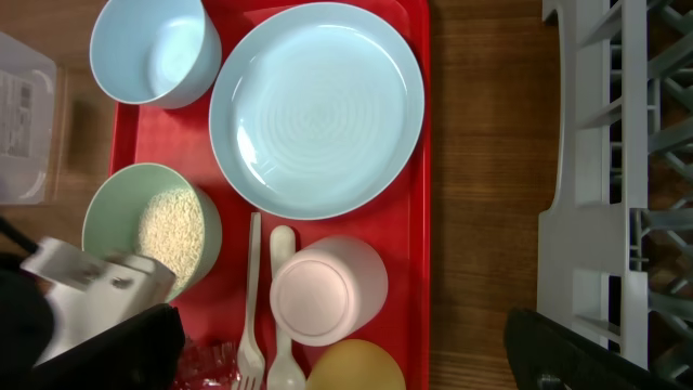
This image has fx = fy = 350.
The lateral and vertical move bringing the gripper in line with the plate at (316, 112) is 25 mm left and 8 mm up.
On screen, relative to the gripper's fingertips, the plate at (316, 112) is higher.
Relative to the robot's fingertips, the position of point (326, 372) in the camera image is lower.
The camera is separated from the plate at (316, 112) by 309 mm.
